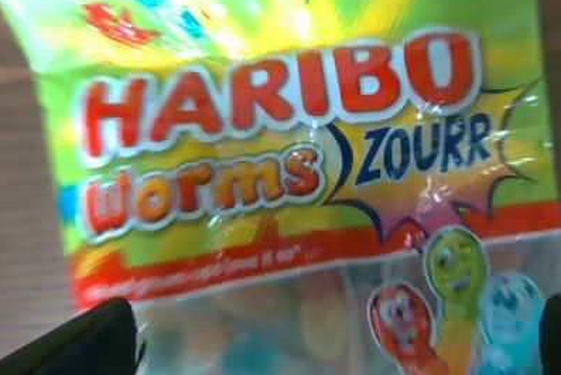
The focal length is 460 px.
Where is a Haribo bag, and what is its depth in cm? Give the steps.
Pixel: (293, 89)
Opposite edges: (63, 225), (551, 166)
Span in the image = √((551 − 63)² + (225 − 166)²) = 492 px
Real span ≈ 12.9 cm
Depth = focal length × real span ÷ span in the image = 460 × 12.9 ÷ 492 = 12.1 cm
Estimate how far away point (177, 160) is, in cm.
11.4
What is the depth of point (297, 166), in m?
0.115
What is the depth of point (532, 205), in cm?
12.1
